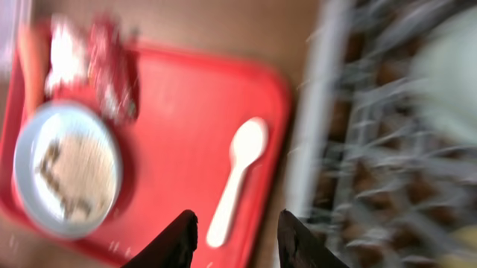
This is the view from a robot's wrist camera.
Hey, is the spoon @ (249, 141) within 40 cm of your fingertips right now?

Yes

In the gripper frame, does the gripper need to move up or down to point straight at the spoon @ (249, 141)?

Down

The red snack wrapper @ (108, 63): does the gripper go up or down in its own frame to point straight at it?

Up

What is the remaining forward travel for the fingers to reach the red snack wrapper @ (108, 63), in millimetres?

Approx. 237 mm

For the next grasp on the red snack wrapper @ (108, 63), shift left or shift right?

Left

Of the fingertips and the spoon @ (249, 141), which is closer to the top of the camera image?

The spoon @ (249, 141)

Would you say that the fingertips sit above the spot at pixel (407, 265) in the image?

Yes

